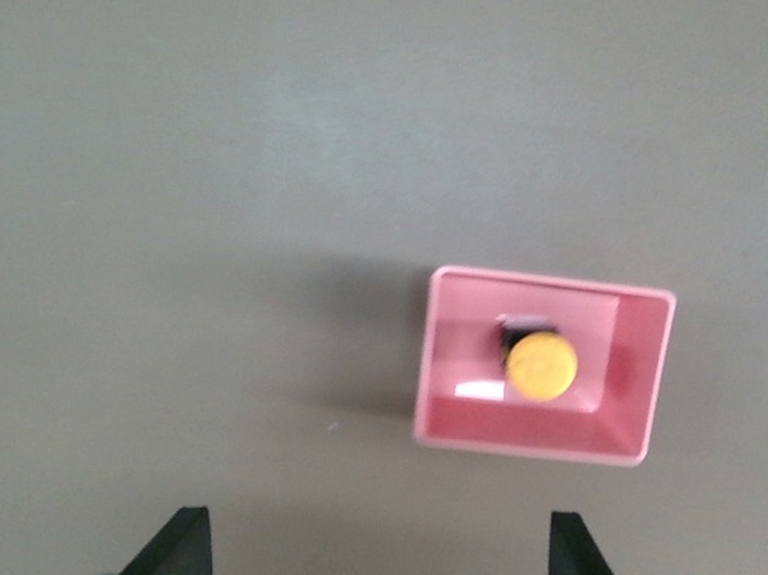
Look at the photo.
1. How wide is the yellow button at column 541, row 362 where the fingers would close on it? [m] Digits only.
0.041
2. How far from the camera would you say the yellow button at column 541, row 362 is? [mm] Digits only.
333
